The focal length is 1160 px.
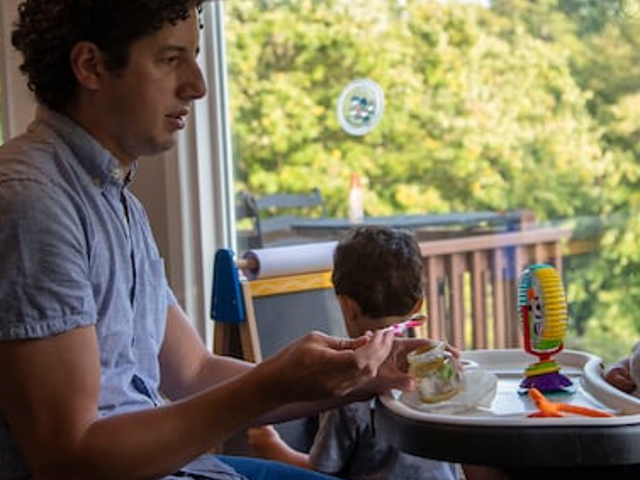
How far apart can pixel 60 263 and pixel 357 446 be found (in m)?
0.80

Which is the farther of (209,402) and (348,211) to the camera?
(348,211)

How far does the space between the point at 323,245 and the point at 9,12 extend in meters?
1.36

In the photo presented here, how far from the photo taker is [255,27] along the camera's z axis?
4128mm

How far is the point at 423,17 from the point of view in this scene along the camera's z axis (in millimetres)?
4396

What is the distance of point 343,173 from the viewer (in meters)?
4.49

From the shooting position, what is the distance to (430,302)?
395 cm

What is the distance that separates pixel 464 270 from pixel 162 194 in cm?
114

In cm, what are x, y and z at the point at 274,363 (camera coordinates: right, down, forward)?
(-6, 15, 142)

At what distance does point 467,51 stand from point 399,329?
3.03 m

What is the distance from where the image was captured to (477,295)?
13.1 ft

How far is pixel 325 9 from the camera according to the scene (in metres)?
4.47

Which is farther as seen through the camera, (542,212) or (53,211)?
(542,212)

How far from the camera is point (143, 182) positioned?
346 centimetres

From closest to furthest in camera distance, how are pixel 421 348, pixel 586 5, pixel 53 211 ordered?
pixel 53 211
pixel 421 348
pixel 586 5

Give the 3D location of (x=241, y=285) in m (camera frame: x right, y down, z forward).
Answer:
(-0.18, 0.11, 2.75)

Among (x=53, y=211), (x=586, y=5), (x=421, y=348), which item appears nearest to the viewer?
(x=53, y=211)

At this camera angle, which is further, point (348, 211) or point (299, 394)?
point (348, 211)

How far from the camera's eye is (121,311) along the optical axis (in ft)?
5.02

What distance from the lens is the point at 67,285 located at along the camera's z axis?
1.38 meters

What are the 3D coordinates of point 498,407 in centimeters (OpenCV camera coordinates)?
(24, 23, 156)

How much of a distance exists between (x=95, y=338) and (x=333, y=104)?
3.18 m

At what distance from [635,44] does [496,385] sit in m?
2.67
